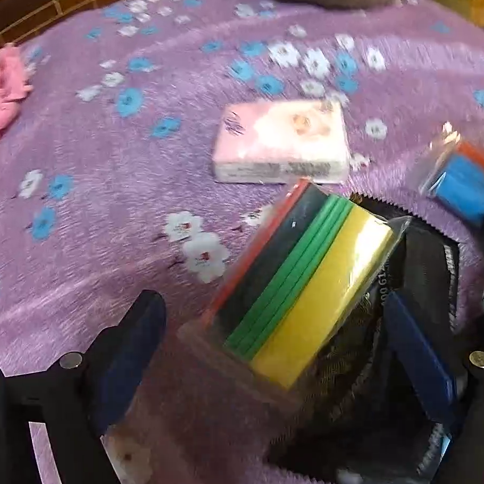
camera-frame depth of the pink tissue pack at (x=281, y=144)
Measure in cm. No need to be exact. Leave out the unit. 17
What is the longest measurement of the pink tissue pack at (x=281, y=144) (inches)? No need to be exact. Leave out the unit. 3
